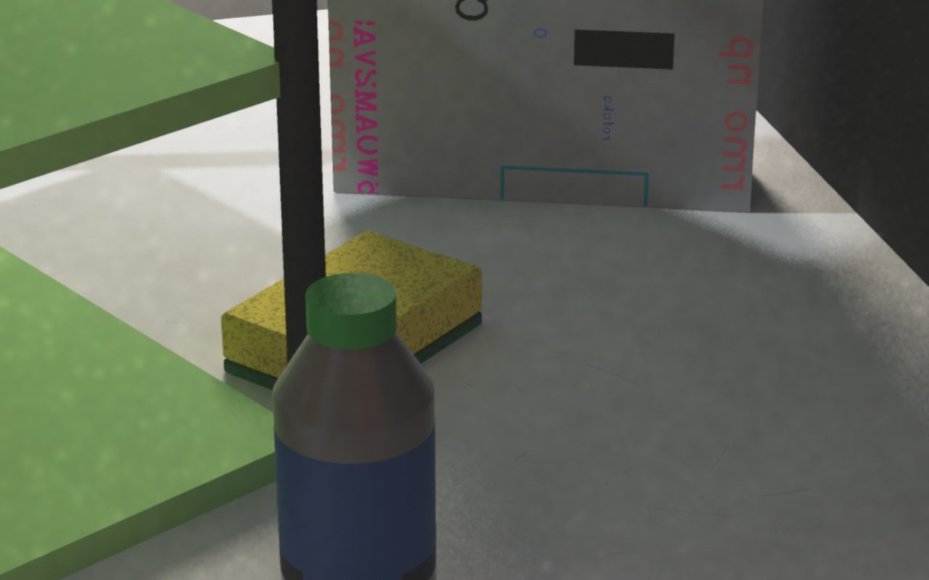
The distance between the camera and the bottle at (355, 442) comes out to 74.5 cm.
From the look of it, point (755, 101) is 106.0 cm from the camera.
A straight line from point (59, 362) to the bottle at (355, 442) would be 22.7 cm long.
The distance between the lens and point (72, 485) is 84.7 cm.
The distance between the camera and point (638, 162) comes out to 108.1 cm.
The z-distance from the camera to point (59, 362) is 93.0 cm.
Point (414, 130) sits 108.7 cm from the camera.
